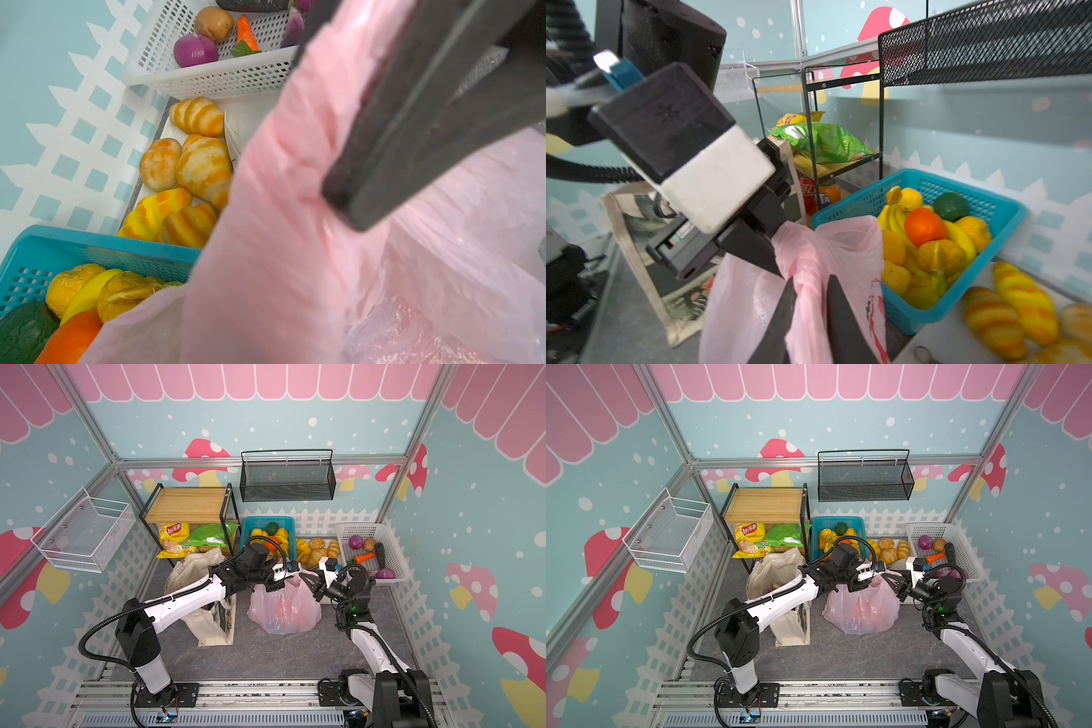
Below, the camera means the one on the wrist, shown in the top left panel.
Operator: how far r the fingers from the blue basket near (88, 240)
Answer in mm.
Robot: roughly 333 millimeters
